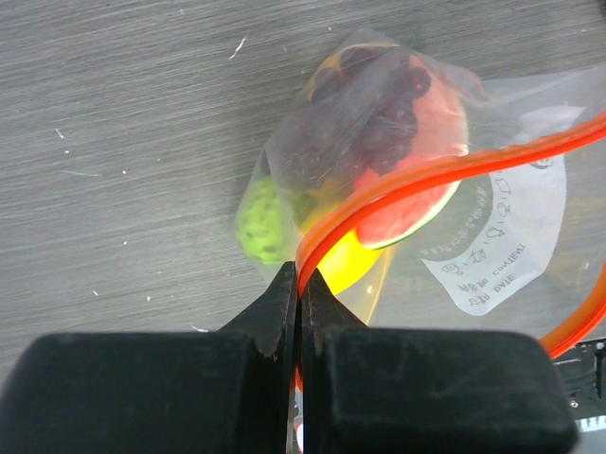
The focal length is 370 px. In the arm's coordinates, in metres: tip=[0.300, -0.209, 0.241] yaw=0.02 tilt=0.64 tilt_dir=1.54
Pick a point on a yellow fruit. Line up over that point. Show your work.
Yellow fruit: at (346, 264)
Where the gripper would land: (291, 190)
Offset right in the image ≈ 0.039 m
Offset up in the image ≈ -0.039 m
Image right, in the arm's axes = (cos(yaw), sin(yaw)) = (cos(0.02), sin(0.02)) = (1.000, 0.020)
Image up, in the arm's axes = (-sin(yaw), cos(yaw)) = (-0.020, 1.000)
Move = offset right * image right + offset up * image up = 0.039 * (1.000, 0.020) + (-0.039) * (-0.020, 1.000) = (0.040, -0.038) m
Goal = tip + move = (0.300, -0.209) + (0.040, -0.038) = (0.340, -0.247) m
Distance to move = sqrt(0.040^2 + (-0.038)^2) = 0.055 m
Lined up already (within 0.02 m)? 0.055 >= 0.02, so no
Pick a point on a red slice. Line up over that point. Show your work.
Red slice: at (402, 212)
Where the gripper would land: (291, 190)
Offset right in the image ≈ 0.073 m
Offset up in the image ≈ 0.005 m (measured in the arm's xy plane; from this camera angle, the point appears below the landing spot)
Image right, in the arm's axes = (cos(yaw), sin(yaw)) = (cos(0.02), sin(0.02)) = (1.000, 0.020)
Image up, in the arm's axes = (-sin(yaw), cos(yaw)) = (-0.020, 1.000)
Move = offset right * image right + offset up * image up = 0.073 * (1.000, 0.020) + 0.005 * (-0.020, 1.000) = (0.073, 0.006) m
Goal = tip + move = (0.300, -0.209) + (0.073, 0.006) = (0.373, -0.203) m
Distance to move = sqrt(0.073^2 + 0.006^2) = 0.073 m
Lined up already (within 0.02 m)? 0.073 >= 0.02, so no
